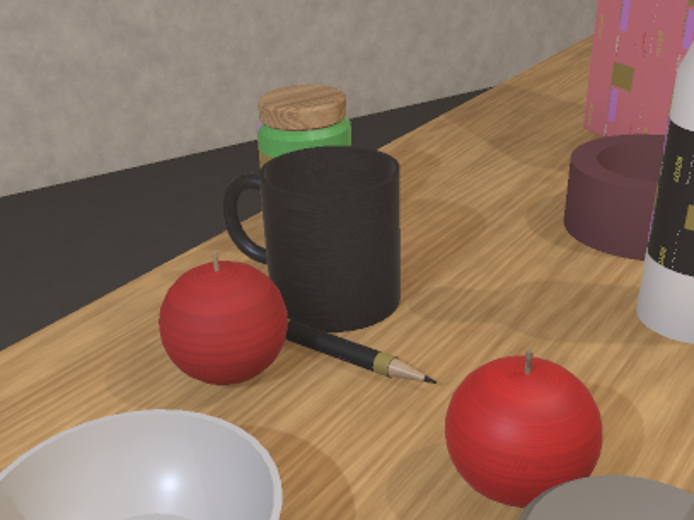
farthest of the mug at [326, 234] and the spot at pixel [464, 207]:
the spot at pixel [464, 207]
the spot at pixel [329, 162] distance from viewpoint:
0.497 m
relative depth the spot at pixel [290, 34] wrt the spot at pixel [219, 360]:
2.348 m
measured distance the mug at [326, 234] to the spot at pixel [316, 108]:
0.110 m
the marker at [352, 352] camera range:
0.426 m
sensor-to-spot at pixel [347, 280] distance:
0.448 m
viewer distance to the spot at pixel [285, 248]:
0.448 m
